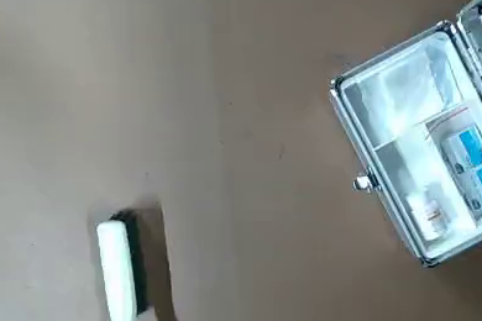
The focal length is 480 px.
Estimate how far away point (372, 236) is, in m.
0.680
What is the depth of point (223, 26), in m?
0.665
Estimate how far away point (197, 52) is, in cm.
66.7
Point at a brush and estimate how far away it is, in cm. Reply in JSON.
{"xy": [118, 269], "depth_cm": 64.4}
